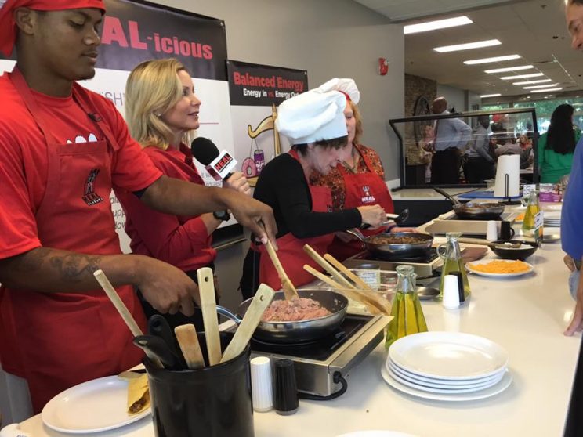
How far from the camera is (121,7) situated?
99.3 inches

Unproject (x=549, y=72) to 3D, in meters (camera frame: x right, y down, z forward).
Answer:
(6.58, -3.73, 12.62)

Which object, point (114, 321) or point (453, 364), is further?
point (114, 321)

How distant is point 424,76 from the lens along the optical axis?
1235cm

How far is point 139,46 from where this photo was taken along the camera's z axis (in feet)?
8.68

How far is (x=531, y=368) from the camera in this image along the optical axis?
1105 mm

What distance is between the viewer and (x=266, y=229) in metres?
1.41

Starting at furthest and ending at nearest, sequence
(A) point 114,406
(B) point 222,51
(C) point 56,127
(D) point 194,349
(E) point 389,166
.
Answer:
(E) point 389,166
(B) point 222,51
(C) point 56,127
(A) point 114,406
(D) point 194,349

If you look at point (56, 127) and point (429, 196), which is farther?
point (429, 196)

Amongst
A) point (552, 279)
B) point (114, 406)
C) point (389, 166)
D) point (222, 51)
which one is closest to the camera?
point (114, 406)

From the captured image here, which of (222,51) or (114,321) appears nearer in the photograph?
(114,321)

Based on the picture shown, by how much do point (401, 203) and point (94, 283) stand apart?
3878mm

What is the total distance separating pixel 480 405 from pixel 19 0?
1408 millimetres

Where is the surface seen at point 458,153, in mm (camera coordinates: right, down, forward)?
(1700, -660, 5051)

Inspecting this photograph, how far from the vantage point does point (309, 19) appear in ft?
13.8

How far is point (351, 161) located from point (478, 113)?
263 cm

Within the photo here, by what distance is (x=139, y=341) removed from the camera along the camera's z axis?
26.6 inches

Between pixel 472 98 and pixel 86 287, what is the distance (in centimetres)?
1875

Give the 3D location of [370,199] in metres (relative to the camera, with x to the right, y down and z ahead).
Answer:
(0.41, -0.10, 2.57)

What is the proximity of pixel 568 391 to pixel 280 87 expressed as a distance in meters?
3.21

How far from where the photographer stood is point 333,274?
1468 mm

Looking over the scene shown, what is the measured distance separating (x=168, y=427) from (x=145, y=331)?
0.94 metres

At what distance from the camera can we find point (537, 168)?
16.0 feet
